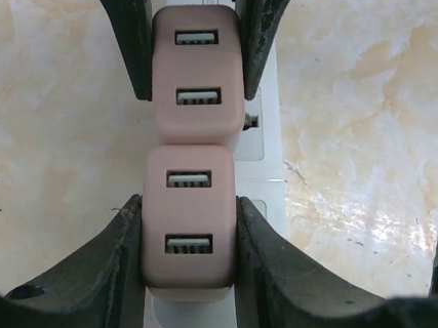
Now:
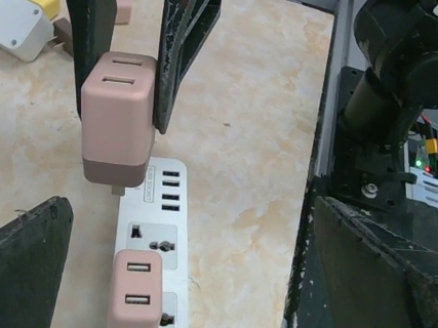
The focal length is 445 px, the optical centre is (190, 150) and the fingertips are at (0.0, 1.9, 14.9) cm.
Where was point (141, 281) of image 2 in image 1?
[195, 205]
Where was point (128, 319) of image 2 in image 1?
[173, 280]
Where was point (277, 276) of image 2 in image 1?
[430, 151]
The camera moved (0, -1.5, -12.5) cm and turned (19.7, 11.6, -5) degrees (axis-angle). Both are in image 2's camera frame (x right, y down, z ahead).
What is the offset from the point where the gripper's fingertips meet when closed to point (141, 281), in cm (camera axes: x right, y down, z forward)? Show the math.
In image 1: (195, 205)
Lens distortion: small
Without the rotation = (195, 205) rotated by (-19.7, -11.6, 5) degrees = (85, 374)
Disparity in y = 374 - 281 = 93 px
Pixels from centre = 374 - 150 = 224 px
Depth = (focal length * move down - pixels from centre * move ahead) / disparity = (445 * (-1.5) - 224 * (-12.5)) / 93 = (-667.5 - (-2800)) / 93 = 2132.5 / 93 = 22.9 cm
Right of the camera = (x - centre x) * depth / focal length = (141 - 190) * 22.9 / 445 = -2.5 cm
Down from the camera = (y - centre y) * depth / focal length = (281 - 150) * 22.9 / 445 = 6.7 cm
Offset = (right, down, depth) - fingertips = (-2.5, 6.7, 22.9) - (0.0, 1.9, 14.9) = (-2.5, 4.8, 8.0) cm
Would the fingertips close on that exact spot? no
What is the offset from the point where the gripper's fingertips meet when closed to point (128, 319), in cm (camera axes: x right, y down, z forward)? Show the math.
In image 1: (173, 280)
Lens distortion: small
Without the rotation = (173, 280) rotated by (-19.7, -11.6, 5) degrees = (46, 475)
Disparity in y = 475 - 319 = 156 px
Pixels from centre = 475 - 150 = 325 px
Depth = (focal length * move down - pixels from centre * move ahead) / disparity = (445 * (-1.5) - 325 * (-12.5)) / 156 = (-667.5 - (-4062.5)) / 156 = 3395 / 156 = 21.8 cm
Right of the camera = (x - centre x) * depth / focal length = (128 - 190) * 21.8 / 445 = -3.0 cm
Down from the camera = (y - centre y) * depth / focal length = (319 - 150) * 21.8 / 445 = 8.3 cm
Offset = (right, down, depth) - fingertips = (-3.0, 8.3, 21.8) - (0.0, 1.9, 14.9) = (-3.0, 6.4, 6.9) cm
Would the fingertips close on that exact spot? no
